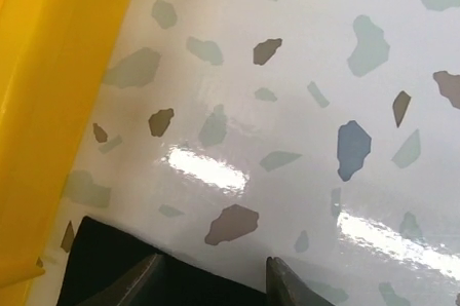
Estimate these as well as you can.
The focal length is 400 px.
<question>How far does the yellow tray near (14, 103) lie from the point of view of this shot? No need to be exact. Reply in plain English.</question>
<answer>Close to 10 centimeters.</answer>
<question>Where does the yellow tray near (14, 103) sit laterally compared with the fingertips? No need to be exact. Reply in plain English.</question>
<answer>5 centimeters to the left, more or less.</answer>
